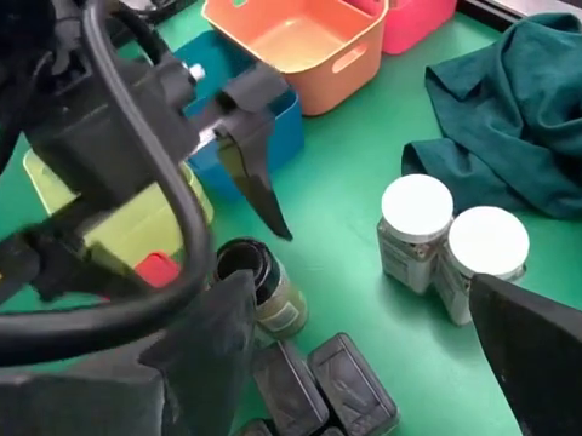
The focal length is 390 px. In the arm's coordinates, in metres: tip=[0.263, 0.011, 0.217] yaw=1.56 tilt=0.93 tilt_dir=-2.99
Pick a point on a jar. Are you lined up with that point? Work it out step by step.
Jar: pixel (416, 205)
Where the gripper would land if lowered vertically: (404, 398)
Error right in the picture ≈ 0.023 m
Error up in the picture ≈ 0.100 m
Picture right, in the arm's axes = (cos(yaw), sin(yaw)) = (cos(1.56), sin(1.56)) = (0.011, 1.000)
Picture up, in the arm's axes = (-sin(yaw), cos(yaw)) = (-1.000, 0.011)
Move = error right · picture right + error up · picture up = 0.023 · (0.011, 1.000) + 0.100 · (-1.000, 0.011) = (-0.100, 0.024) m
Goal = tip + move = (0.263, 0.011) + (-0.100, 0.024) = (0.163, 0.035) m
Length of the move = √((-0.100)² + 0.024²) = 0.103 m
Lined up (within 0.02 m)? 0.103 ≥ 0.02, so no
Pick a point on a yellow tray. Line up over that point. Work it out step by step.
Yellow tray: pixel (136, 231)
Where the gripper would land if lowered vertically: (404, 398)
Error right in the picture ≈ -0.214 m
Error up in the picture ≈ 0.130 m
Picture right, in the arm's axes = (cos(yaw), sin(yaw)) = (cos(1.56), sin(1.56)) = (0.011, 1.000)
Picture up, in the arm's axes = (-sin(yaw), cos(yaw)) = (-1.000, 0.011)
Move = error right · picture right + error up · picture up = -0.214 · (0.011, 1.000) + 0.130 · (-1.000, 0.011) = (-0.132, -0.213) m
Goal = tip + move = (0.263, 0.011) + (-0.132, -0.213) = (0.131, -0.202) m
Length of the move = √((-0.132)² + (-0.213)²) = 0.251 m
Already lined up (within 0.02 m)? 0.251 ≥ 0.02, so no
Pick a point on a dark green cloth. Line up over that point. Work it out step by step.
Dark green cloth: pixel (546, 115)
Where the gripper would land if lowered vertically: (404, 398)
Error right in the picture ≈ 0.141 m
Error up in the picture ≈ 0.206 m
Picture right, in the arm's axes = (cos(yaw), sin(yaw)) = (cos(1.56), sin(1.56)) = (0.011, 1.000)
Picture up, in the arm's axes = (-sin(yaw), cos(yaw)) = (-1.000, 0.011)
Move = error right · picture right + error up · picture up = 0.141 · (0.011, 1.000) + 0.206 · (-1.000, 0.011) = (-0.204, 0.143) m
Goal = tip + move = (0.263, 0.011) + (-0.204, 0.143) = (0.059, 0.154) m
Length of the move = √((-0.204)² + 0.143²) = 0.249 m
Already lined up (within 0.02 m)? 0.249 ≥ 0.02, so no
